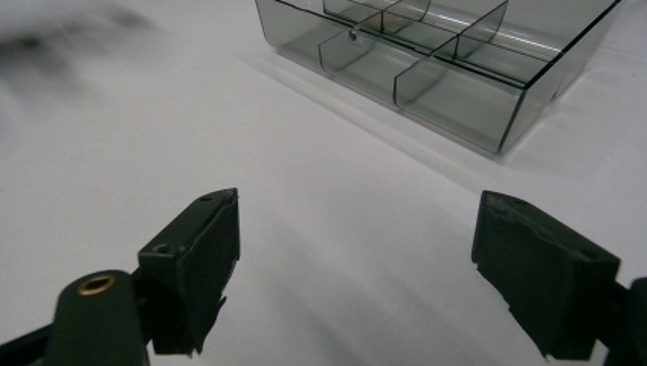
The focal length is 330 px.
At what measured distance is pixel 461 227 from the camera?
5.56 inches

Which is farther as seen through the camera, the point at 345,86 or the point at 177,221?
the point at 345,86

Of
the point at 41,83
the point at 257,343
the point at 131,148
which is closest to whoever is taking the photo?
the point at 257,343

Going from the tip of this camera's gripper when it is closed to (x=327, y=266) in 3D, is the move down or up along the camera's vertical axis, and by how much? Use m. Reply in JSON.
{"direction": "down", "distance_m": 0.028}

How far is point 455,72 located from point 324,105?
0.084 meters

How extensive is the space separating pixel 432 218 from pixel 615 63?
166 mm

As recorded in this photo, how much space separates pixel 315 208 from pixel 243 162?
5.2 centimetres

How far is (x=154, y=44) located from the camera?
288 millimetres

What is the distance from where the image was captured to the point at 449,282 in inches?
4.99

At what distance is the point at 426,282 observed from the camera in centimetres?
12.8

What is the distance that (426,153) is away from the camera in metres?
0.171

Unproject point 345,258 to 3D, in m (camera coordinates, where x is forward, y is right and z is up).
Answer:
(0.138, 0.009, -0.032)

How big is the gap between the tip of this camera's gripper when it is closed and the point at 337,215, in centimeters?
4.1

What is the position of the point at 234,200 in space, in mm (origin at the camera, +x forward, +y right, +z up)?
(88, -24, -5)

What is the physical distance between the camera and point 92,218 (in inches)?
6.60

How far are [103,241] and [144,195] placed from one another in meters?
0.029

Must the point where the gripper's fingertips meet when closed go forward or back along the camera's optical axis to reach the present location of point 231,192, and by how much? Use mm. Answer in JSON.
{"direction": "back", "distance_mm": 22}

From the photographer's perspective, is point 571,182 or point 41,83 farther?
point 41,83

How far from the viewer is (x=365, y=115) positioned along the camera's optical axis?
0.646 ft

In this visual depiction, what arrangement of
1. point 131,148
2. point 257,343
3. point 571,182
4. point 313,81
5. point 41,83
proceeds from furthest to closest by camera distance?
point 41,83 > point 313,81 > point 131,148 > point 571,182 > point 257,343

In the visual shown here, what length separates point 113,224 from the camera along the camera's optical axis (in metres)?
0.164

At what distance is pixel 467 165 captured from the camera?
0.163 m

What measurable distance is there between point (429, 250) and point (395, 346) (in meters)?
0.041

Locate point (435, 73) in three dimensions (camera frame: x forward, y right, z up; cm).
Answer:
(15.3, 5.2, 5.0)

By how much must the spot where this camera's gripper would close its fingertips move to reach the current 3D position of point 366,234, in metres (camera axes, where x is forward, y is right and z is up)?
(0.032, 0.010, -0.016)

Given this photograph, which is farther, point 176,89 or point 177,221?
point 176,89

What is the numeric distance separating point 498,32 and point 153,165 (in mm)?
245
